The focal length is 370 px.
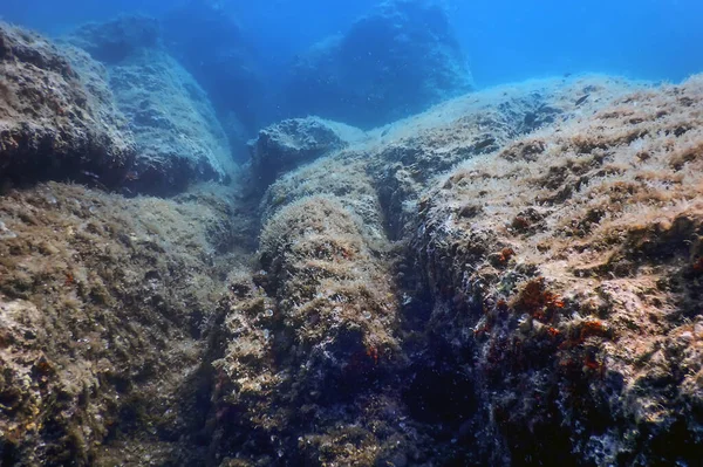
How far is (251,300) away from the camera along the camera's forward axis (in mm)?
5383

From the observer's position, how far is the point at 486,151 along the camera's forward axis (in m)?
8.16

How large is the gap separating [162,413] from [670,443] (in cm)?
578

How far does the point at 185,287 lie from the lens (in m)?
6.93

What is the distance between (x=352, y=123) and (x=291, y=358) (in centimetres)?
2370

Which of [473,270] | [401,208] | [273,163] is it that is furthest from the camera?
[273,163]

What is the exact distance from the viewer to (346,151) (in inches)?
483

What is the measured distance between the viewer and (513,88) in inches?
684

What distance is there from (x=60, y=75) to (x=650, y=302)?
31.5 ft

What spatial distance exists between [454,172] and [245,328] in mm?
3922

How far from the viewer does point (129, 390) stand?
5.20m

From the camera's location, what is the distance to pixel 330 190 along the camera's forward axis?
9.21m

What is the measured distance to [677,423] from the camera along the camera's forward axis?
5.27ft

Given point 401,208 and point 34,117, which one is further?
point 401,208

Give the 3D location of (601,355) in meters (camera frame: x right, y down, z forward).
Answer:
(1.39, 0.67, 2.04)

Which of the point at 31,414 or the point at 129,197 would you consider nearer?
the point at 31,414

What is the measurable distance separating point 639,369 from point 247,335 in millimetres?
4359

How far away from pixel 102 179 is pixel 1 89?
89.2 inches

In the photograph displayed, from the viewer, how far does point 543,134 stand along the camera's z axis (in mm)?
5883

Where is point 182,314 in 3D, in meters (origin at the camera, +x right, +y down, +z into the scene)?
(-3.00, 1.43, 6.52)

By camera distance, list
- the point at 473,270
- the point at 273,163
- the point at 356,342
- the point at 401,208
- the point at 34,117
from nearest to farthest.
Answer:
the point at 473,270 < the point at 356,342 < the point at 34,117 < the point at 401,208 < the point at 273,163

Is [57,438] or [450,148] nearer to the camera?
[57,438]

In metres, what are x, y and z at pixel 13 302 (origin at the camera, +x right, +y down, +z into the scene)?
(-3.62, 0.74, 3.93)
